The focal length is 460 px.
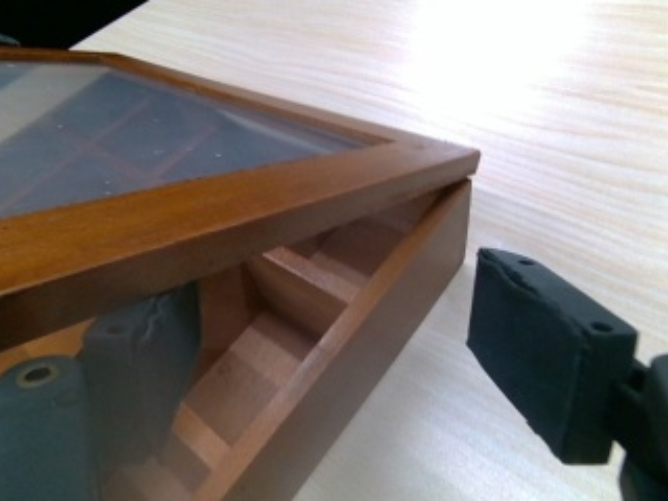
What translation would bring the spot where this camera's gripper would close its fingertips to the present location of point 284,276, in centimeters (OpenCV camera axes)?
(-1.8, 0.3, 5.7)

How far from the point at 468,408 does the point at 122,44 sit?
1.577 ft

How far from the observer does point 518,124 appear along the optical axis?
0.271 meters

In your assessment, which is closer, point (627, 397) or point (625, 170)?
point (627, 397)

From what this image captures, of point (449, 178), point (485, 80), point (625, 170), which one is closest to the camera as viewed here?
point (449, 178)

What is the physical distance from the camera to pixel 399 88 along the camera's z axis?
1.033 ft

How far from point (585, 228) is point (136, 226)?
0.206 metres

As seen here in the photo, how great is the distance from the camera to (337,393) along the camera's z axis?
0.147 meters

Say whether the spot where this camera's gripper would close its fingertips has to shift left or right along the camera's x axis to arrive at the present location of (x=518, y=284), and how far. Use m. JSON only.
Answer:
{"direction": "right", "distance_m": 0.035}

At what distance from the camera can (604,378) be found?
7.2cm

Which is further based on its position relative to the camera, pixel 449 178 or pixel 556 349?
pixel 449 178

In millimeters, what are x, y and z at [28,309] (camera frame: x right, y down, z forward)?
(-43, 8, 60)

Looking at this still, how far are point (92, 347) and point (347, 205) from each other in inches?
2.90

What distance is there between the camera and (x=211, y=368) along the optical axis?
0.194 metres

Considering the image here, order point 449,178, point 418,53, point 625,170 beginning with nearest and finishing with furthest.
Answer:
point 449,178, point 625,170, point 418,53

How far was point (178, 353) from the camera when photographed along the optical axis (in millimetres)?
82

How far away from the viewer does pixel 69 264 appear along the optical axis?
6.5 centimetres

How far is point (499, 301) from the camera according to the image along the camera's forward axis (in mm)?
93

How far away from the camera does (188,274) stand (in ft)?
0.259

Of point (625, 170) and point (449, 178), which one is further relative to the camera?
point (625, 170)

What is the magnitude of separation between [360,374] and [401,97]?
0.212m

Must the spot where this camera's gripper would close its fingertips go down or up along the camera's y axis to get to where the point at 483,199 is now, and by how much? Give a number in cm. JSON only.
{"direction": "up", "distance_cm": 3.3}

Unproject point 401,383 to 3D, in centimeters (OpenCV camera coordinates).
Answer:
(2.7, 5.3, 18.5)

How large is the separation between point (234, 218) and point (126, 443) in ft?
0.141

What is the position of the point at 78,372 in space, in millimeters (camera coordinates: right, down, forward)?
(-34, 16, 58)

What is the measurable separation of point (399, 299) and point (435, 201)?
0.140ft

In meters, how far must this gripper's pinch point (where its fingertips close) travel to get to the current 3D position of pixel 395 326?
0.066
